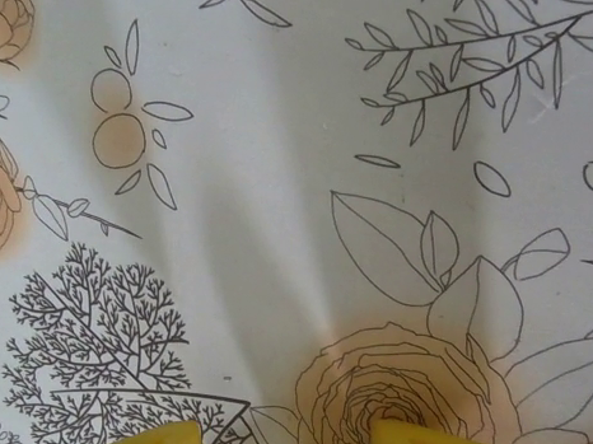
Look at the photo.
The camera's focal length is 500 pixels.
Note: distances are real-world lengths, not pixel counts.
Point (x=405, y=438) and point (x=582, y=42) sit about 6.7 centimeters from each other.
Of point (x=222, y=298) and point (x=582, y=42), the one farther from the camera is point (x=222, y=298).
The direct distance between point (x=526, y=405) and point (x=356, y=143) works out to 5.4 centimeters.
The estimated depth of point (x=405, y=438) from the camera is 7.9 centimeters.
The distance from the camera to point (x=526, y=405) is 8.4 centimeters.
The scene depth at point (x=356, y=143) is 8.9 centimeters.
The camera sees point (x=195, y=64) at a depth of 9.6 centimeters.
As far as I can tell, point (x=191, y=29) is 9.5 centimeters from the camera.
